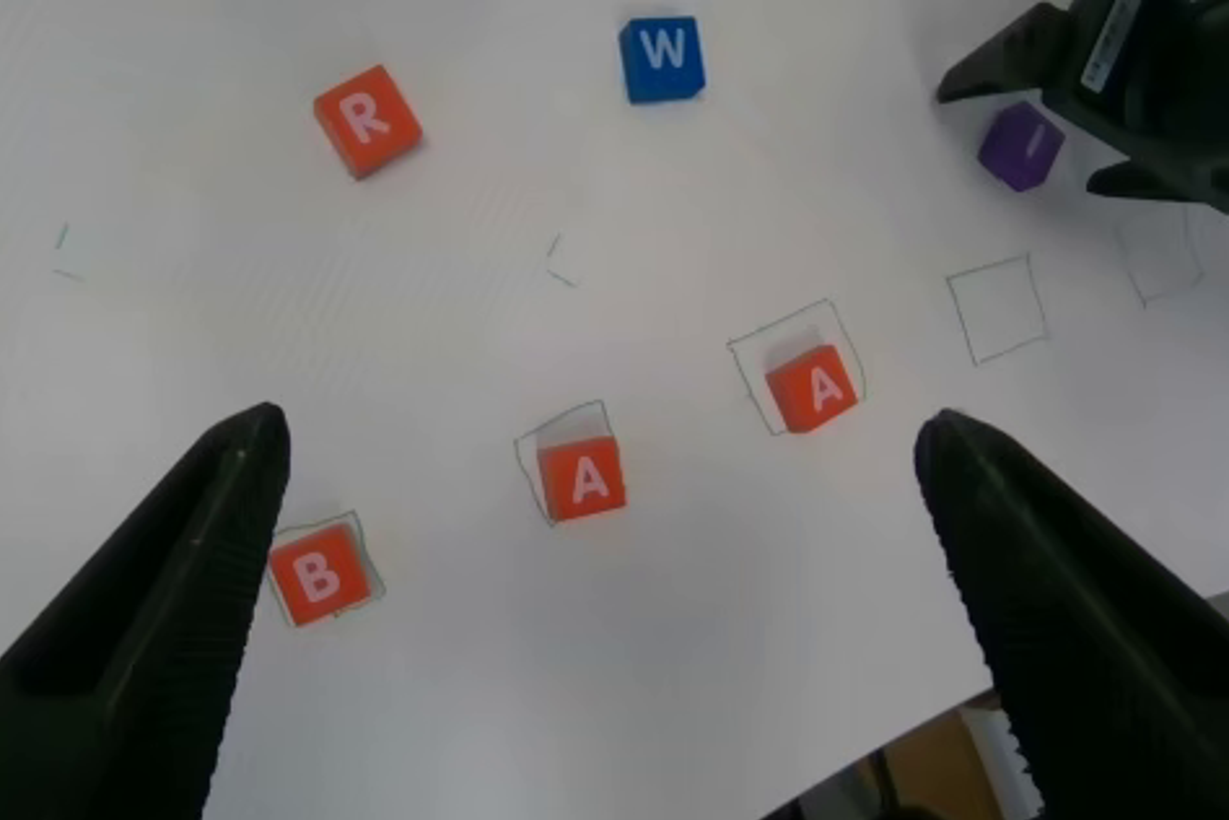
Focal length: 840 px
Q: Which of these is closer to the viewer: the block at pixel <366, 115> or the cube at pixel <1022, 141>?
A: The block.
